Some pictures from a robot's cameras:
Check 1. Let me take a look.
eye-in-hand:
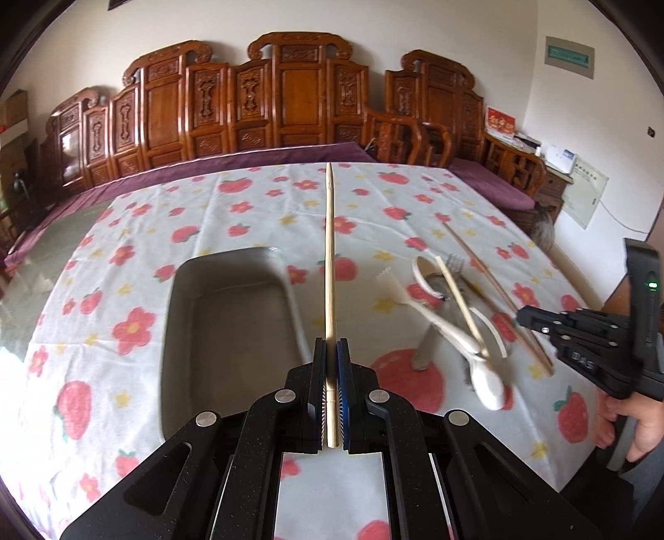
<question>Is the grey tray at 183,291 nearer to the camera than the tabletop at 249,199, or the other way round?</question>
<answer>The grey tray.</answer>
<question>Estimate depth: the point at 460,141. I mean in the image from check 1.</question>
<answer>About 49.0 inches.</answer>
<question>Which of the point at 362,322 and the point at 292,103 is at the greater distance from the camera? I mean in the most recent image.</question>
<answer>The point at 292,103.</answer>
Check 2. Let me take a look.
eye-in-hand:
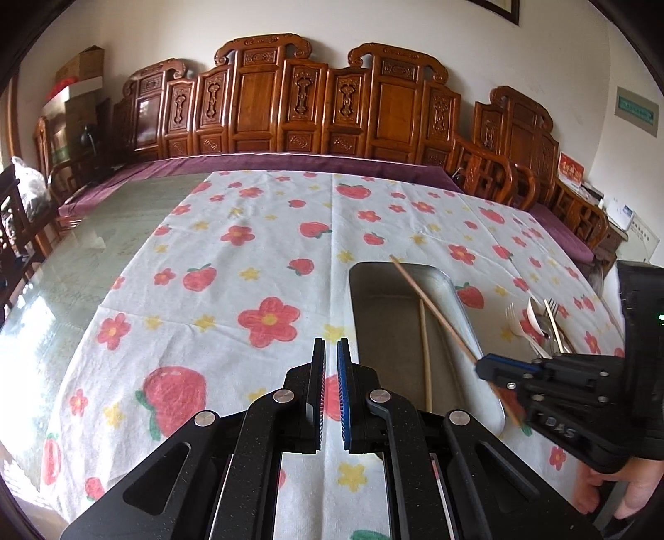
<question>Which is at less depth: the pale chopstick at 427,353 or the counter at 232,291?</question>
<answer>The pale chopstick.</answer>
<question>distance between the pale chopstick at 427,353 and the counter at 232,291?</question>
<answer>About 9.5 inches.</answer>
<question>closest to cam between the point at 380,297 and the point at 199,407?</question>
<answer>The point at 199,407.</answer>
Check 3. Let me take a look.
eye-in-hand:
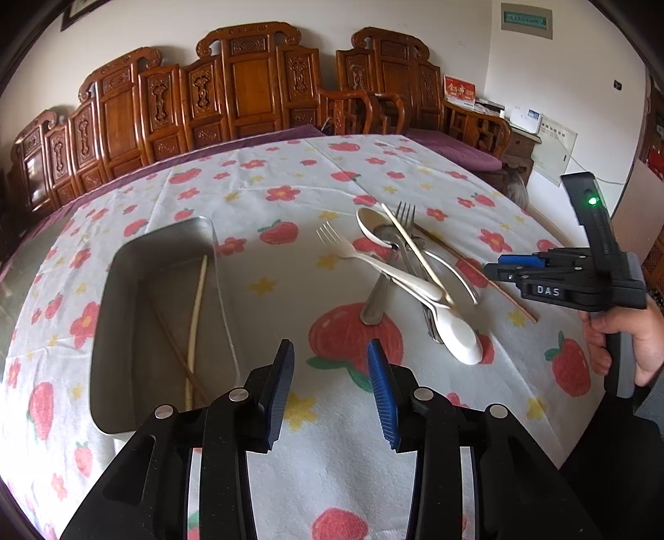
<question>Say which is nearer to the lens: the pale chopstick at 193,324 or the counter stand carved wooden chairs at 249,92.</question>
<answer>The pale chopstick.</answer>
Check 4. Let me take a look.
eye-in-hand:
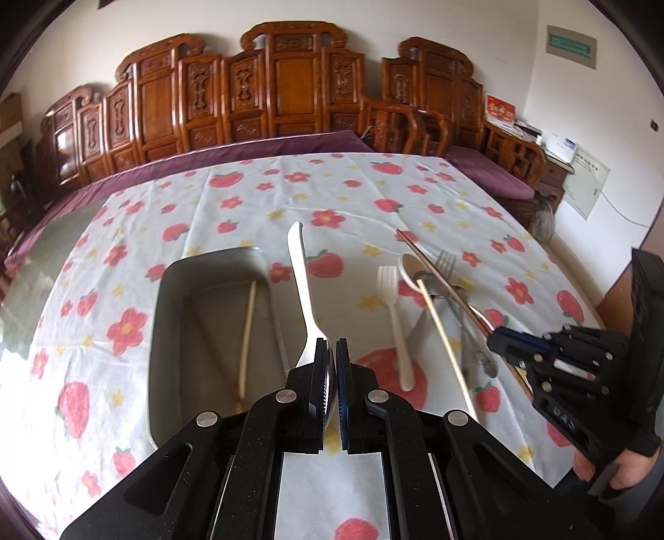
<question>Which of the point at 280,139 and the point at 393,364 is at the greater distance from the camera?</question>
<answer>The point at 280,139.</answer>
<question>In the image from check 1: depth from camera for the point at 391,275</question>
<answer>About 13.1 inches.</answer>
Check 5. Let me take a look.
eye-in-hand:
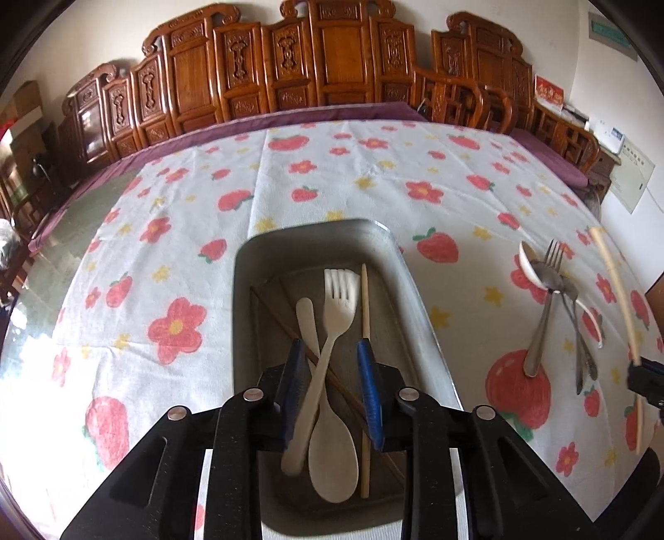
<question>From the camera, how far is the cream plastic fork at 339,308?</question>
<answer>About 7.8 inches.</answer>
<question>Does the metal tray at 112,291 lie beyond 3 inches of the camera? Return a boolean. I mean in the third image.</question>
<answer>True</answer>
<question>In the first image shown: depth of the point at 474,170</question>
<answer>About 42.3 inches.</answer>
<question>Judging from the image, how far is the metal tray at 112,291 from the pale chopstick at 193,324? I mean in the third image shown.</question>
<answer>About 3.7 inches.</answer>
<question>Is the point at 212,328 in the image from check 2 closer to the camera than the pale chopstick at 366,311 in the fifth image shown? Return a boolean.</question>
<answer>False</answer>
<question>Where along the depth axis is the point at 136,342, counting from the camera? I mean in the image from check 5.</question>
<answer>About 7.7 inches.</answer>
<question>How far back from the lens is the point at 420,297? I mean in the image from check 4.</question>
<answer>About 11.9 inches.</answer>
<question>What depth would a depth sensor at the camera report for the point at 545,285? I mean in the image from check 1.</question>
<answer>About 13.6 inches.</answer>
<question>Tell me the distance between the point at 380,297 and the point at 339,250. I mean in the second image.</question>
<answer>About 4.2 inches.</answer>
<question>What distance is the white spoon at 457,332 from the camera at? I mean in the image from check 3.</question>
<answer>About 7.6 inches.</answer>
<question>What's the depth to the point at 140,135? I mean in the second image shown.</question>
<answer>About 40.6 inches.</answer>
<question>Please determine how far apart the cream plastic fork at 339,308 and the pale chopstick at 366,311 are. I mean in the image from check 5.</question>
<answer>About 1.0 inches.</answer>
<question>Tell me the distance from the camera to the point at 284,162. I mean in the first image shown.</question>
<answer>About 36.5 inches.</answer>
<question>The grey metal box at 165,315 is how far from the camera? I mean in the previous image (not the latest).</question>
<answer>About 8.8 inches.</answer>
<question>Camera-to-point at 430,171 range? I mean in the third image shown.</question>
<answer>About 19.0 inches.</answer>
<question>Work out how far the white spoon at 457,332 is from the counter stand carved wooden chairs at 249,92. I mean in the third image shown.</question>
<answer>About 51.4 inches.</answer>
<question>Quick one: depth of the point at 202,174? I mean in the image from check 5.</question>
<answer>About 15.2 inches.</answer>
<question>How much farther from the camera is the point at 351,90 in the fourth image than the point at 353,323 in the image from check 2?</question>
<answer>31.0 inches.</answer>
